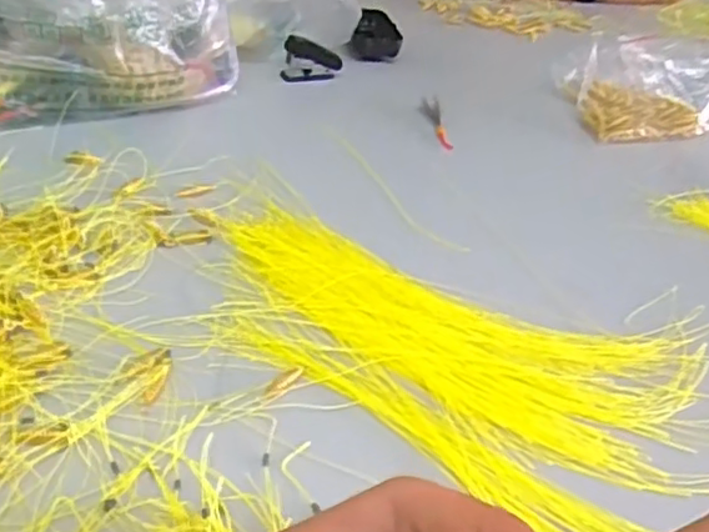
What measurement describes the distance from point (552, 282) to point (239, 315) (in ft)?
0.633

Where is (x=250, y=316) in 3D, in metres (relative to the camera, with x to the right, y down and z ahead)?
(-0.054, 0.026, 0.374)

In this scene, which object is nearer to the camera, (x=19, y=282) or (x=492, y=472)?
(x=492, y=472)

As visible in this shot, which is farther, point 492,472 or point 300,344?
point 300,344

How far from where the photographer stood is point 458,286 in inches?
16.72

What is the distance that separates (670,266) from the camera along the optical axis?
0.466 metres

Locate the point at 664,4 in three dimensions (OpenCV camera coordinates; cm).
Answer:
(42.7, -36.1, 103.4)

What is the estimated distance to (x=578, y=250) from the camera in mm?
479

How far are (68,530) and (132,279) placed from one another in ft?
0.518

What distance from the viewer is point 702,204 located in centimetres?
53.9

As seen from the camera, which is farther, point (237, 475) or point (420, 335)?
point (420, 335)

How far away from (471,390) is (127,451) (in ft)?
0.514

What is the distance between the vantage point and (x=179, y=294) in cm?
38.5

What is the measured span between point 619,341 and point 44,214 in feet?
1.090

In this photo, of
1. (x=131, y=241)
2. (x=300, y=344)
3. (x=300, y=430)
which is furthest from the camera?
(x=131, y=241)

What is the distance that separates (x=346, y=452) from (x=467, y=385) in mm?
71

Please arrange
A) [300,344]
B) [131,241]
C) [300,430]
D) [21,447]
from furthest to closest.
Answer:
[131,241], [300,344], [300,430], [21,447]

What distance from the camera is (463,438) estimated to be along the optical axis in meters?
0.322

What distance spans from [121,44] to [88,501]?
354 mm

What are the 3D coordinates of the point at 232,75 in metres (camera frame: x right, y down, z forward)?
(-0.102, -0.159, 0.607)

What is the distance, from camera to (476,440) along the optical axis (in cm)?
32.3

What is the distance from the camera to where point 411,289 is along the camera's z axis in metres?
0.411

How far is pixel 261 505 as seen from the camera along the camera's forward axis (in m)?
0.284
